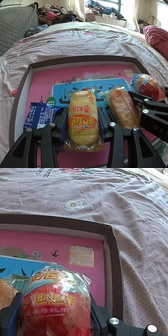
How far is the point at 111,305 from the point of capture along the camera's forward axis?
0.407 ft

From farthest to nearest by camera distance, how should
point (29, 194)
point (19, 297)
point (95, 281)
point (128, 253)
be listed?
point (29, 194) → point (128, 253) → point (95, 281) → point (19, 297)

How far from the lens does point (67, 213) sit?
0.213 m

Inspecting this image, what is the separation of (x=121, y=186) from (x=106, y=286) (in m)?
0.295

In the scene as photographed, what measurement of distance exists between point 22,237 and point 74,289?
121 millimetres

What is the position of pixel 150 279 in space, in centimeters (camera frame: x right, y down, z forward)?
(9.0, 3.4, 16.4)

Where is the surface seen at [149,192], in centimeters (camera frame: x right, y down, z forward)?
(21.0, -18.0, 35.6)

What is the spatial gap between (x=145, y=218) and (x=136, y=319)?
0.635 ft

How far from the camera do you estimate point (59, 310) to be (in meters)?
0.074

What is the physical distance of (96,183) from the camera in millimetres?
304

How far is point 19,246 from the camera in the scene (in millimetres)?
162

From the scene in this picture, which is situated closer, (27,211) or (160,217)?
(27,211)

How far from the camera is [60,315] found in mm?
73

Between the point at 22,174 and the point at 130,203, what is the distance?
292mm

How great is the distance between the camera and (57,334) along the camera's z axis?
70 mm

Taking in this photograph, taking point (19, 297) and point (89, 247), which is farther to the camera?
point (89, 247)

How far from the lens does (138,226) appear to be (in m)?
0.223

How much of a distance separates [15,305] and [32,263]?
0.242 ft

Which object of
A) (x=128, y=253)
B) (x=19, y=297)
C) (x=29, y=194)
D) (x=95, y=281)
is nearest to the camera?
(x=19, y=297)

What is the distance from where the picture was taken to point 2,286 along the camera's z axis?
0.334 ft

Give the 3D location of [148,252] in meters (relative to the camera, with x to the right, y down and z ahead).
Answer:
(0.101, -0.002, 0.193)

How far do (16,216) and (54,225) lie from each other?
0.056 m

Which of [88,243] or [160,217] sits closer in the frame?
[88,243]
